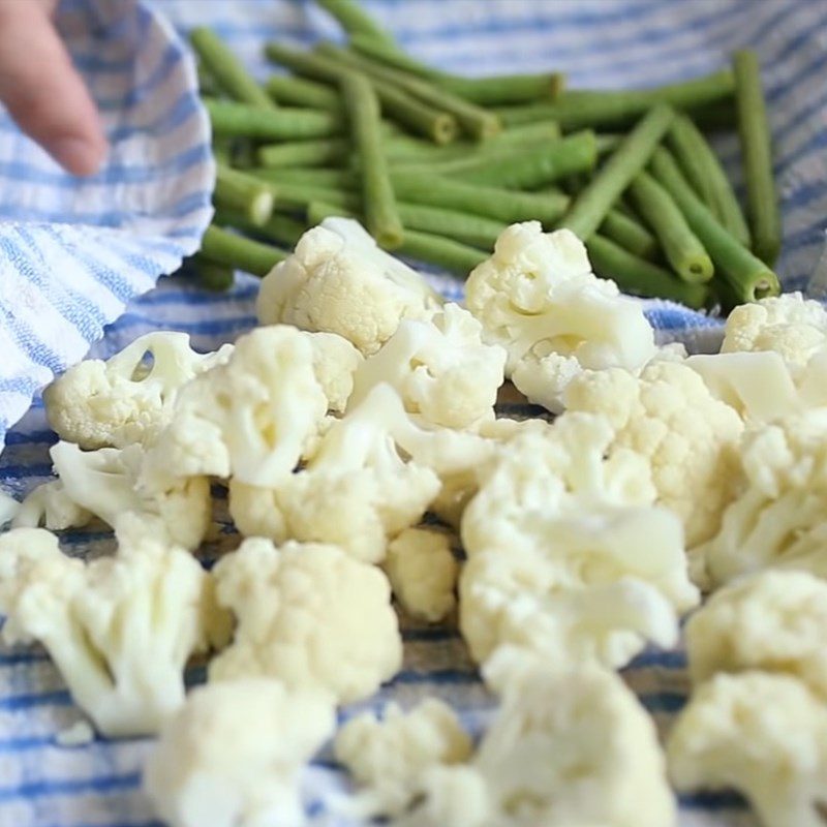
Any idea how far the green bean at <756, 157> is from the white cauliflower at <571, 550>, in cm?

Estimated: 26.8 centimetres.

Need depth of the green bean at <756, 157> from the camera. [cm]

It's about 62.9 centimetres away.

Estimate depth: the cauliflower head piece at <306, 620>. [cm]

Its depth is about 38.5 centimetres.

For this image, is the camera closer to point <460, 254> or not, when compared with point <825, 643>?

No.

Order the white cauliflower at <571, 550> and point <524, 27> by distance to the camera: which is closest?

Pretty sure it's the white cauliflower at <571, 550>.

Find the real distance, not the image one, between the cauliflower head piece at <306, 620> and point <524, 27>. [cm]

Best guess: 40.8 centimetres.

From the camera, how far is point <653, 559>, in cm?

I'd estimate 39.2 centimetres.

